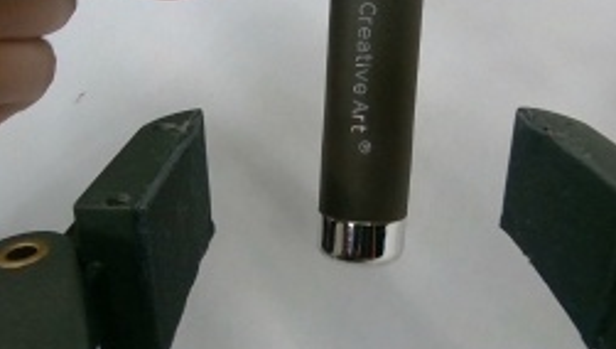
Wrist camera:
Range to the shiny silver cap near (361,239)? Tell me briefly.
Answer: 104 millimeters or so.
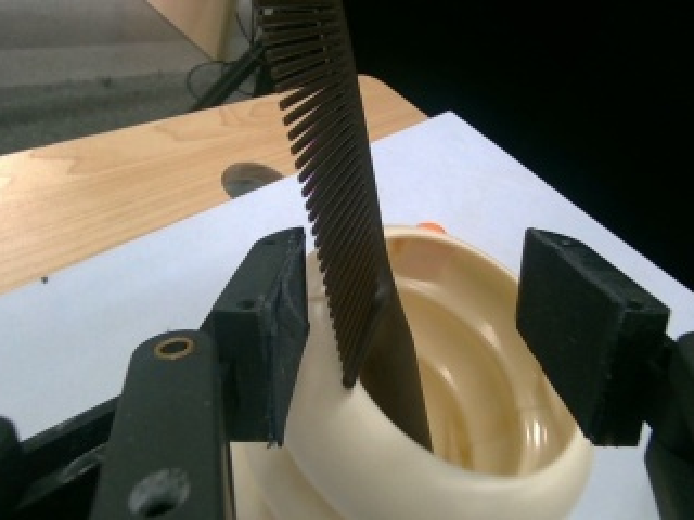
Range to the spot at (90,46)? Tell me briefly.
Answer: 1553 millimeters or so.
